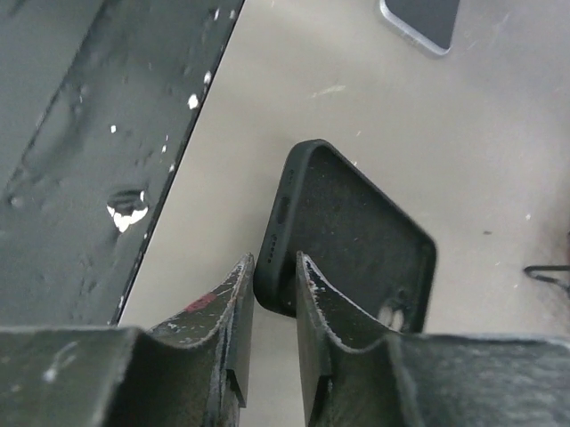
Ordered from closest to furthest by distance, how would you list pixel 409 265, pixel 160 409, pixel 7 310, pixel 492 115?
pixel 160 409 < pixel 7 310 < pixel 409 265 < pixel 492 115

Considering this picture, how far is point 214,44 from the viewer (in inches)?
7.72

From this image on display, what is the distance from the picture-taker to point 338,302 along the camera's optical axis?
0.311 feet

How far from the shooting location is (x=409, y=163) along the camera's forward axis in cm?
25.0

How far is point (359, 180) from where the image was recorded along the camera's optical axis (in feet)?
0.65

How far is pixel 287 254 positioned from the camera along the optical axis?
0.15m

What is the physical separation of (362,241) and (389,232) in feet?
0.09

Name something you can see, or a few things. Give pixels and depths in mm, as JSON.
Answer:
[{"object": "black phone case", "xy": [356, 240], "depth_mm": 197}, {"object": "black rail", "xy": [80, 151], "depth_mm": 161}]

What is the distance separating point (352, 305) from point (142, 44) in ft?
0.55

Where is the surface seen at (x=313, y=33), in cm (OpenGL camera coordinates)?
(1.8, 12.0, -22.7)

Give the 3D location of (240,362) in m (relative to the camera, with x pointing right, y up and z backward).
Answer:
(-0.014, -0.045, -0.107)

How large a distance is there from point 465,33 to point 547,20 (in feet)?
0.42

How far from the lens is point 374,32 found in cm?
24.9

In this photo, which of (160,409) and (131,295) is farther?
(131,295)

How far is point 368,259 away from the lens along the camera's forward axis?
0.20m

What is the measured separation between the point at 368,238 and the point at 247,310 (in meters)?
0.10

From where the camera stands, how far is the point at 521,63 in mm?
321

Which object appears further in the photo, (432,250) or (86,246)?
(432,250)
